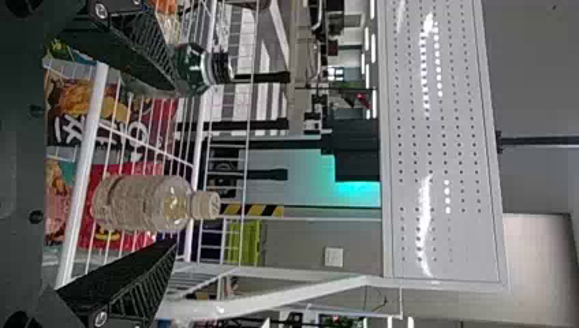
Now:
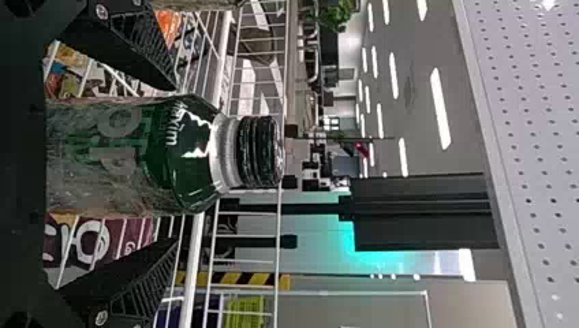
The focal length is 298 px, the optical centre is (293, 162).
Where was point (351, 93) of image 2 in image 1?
[357, 42]
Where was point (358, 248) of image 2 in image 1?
[337, 178]
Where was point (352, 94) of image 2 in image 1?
[358, 43]
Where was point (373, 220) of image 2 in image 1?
[350, 155]
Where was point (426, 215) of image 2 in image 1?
hidden
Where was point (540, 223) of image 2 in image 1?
[401, 123]
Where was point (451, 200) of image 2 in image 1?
hidden
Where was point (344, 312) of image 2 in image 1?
[329, 236]
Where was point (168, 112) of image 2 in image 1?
[183, 49]
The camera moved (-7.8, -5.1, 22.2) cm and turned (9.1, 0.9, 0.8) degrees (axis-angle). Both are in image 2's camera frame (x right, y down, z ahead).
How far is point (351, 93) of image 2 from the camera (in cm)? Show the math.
In image 1: (357, 42)
Lens distortion: small
Without the rotation = (357, 42) rotated by (-9.1, -0.9, -0.8) degrees = (348, 94)
Parallax in x = 348 - 351 = -3 px, too small to triangulate
Depth by eye ~ 997.0 cm
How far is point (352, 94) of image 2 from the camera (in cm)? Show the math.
In image 1: (358, 43)
Lens distortion: small
Without the rotation = (358, 43) rotated by (-9.1, -0.9, -0.8) degrees = (349, 94)
Parallax in x = 349 - 352 = -3 px, too small to triangulate
Depth by eye ~ 996.3 cm
